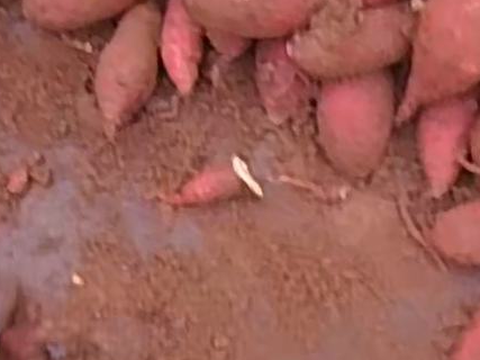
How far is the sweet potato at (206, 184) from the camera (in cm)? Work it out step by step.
Opposite edges: (160, 197), (261, 185)
True size ~ 7.3 cm
Size in pixels = sqrt((261 - 160)**2 + (197 - 185)**2) = 102 px
Focal length ~ 870 px
Distance from the camera = focal length * true size / size in pixels = 870 * 7.3 / 102 = 62.3 cm
